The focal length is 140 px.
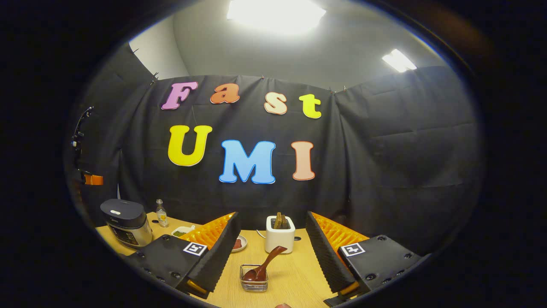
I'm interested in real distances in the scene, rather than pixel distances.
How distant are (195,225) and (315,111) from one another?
1.39 meters

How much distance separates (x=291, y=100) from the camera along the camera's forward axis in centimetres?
107.5

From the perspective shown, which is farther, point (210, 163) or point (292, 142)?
point (292, 142)

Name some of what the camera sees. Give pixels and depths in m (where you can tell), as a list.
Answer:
- white toaster [280,234]: 0.482 m
- wire chopstick holder [254,278]

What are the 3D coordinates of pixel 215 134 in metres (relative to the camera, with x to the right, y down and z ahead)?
(-0.414, -0.180, 0.881)

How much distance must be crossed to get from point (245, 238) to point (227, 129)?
791 mm

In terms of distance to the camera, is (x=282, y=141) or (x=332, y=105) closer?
(x=282, y=141)

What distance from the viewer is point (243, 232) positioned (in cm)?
72.0

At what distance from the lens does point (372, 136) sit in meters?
0.83

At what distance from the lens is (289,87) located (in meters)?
1.10

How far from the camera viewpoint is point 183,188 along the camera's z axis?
30.48 inches

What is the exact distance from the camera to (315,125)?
1.06 metres

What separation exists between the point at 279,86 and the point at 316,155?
756mm

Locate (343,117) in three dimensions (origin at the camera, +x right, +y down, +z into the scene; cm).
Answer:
(64.5, -42.0, 110.5)

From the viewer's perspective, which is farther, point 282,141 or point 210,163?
point 282,141

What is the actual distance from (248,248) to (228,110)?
1.02 metres

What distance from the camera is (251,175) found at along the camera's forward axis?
0.89 m

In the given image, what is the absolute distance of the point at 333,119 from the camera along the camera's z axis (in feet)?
3.58
